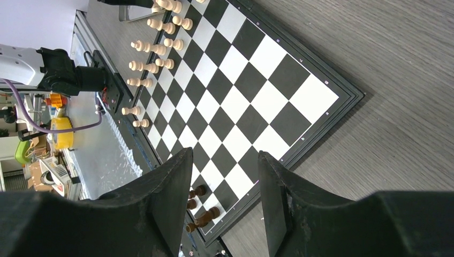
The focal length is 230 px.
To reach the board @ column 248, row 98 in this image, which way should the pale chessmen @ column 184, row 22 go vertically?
down
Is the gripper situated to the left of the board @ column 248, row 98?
yes
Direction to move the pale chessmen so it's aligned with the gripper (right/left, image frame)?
right
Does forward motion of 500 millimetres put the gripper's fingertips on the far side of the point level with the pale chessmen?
yes
